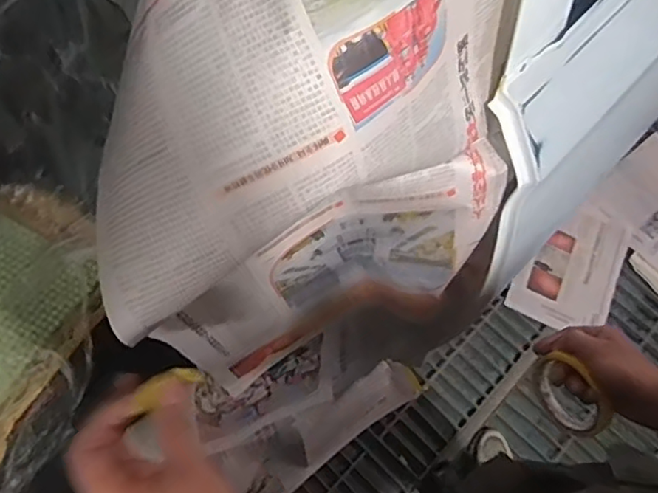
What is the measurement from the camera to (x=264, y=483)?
109.6 cm

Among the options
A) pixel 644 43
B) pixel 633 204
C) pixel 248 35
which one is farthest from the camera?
pixel 633 204

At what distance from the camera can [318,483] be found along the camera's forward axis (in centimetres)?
142.6

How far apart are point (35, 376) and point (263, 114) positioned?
66.3cm

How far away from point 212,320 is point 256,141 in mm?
240

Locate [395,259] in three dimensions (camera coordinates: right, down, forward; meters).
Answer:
(0.066, 0.013, 0.585)

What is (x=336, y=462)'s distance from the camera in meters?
1.44

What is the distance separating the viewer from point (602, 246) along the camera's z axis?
1.64 m

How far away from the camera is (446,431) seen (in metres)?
1.45

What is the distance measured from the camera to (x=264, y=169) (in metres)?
0.36

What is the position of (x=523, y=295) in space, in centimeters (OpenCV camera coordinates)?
(52.0, 13.1, 157.6)

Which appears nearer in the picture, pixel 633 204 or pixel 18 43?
pixel 18 43

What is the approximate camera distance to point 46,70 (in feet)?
2.56

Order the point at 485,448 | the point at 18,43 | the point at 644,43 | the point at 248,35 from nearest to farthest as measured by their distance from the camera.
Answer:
the point at 248,35 < the point at 644,43 < the point at 18,43 < the point at 485,448

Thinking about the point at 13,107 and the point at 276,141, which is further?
the point at 13,107

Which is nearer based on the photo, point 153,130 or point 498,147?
point 153,130

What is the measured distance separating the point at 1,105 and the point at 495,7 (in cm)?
73.0

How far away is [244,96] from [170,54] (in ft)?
0.18

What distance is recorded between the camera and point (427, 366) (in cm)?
149.9

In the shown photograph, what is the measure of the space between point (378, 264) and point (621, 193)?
52.25 inches

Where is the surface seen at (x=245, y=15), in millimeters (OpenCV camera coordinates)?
(-47, -131, 334)

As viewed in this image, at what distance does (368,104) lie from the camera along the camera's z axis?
0.36 metres

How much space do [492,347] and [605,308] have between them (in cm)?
34.5
